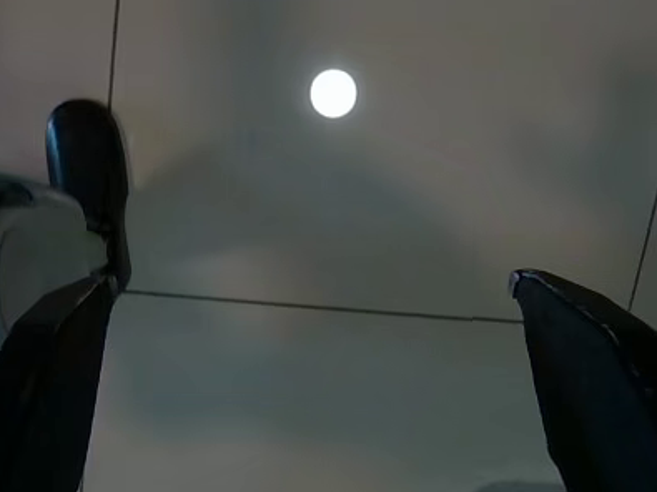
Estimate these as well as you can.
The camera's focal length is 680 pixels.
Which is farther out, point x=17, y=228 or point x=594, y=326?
point x=17, y=228
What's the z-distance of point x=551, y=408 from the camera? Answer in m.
around 0.11 meters
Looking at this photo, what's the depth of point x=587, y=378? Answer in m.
around 0.09 meters
